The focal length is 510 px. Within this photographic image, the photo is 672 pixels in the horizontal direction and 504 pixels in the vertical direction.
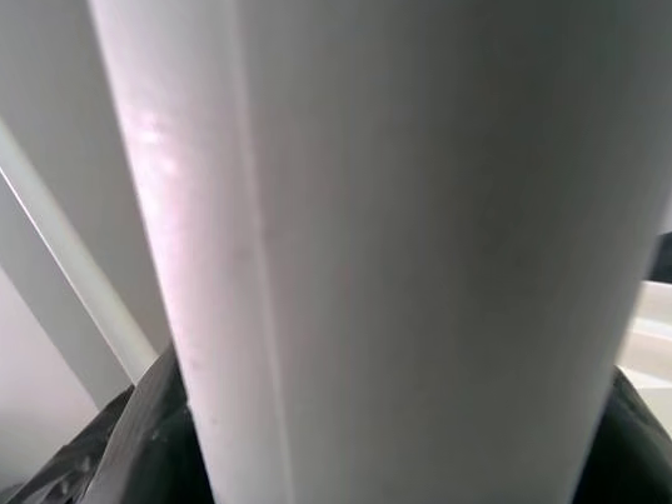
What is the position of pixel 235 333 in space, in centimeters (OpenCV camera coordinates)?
(-1.0, 0.8, 5.1)

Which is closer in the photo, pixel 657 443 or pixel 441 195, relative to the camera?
pixel 441 195

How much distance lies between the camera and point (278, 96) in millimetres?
40

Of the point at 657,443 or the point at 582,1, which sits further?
the point at 657,443

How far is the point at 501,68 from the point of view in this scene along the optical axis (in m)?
0.038

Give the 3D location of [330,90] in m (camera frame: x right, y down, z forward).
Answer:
(0.000, -0.013, 0.039)

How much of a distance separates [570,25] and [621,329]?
0.035m

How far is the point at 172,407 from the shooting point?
0.210 ft

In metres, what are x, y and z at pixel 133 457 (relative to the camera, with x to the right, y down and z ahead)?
(-0.024, 0.025, 0.060)

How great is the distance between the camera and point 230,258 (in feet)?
0.157

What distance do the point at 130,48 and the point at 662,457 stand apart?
0.248 feet

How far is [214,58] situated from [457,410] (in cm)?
4.1

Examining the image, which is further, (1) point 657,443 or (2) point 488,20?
(1) point 657,443

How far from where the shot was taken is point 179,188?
0.048 meters

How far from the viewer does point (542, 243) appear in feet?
0.149

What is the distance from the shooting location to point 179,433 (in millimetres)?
62

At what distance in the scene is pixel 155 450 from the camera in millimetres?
61

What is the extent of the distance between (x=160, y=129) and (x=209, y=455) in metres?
0.039

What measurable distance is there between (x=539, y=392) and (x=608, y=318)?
0.011m

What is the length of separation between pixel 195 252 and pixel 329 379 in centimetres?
1.8

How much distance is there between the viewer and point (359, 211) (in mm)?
43
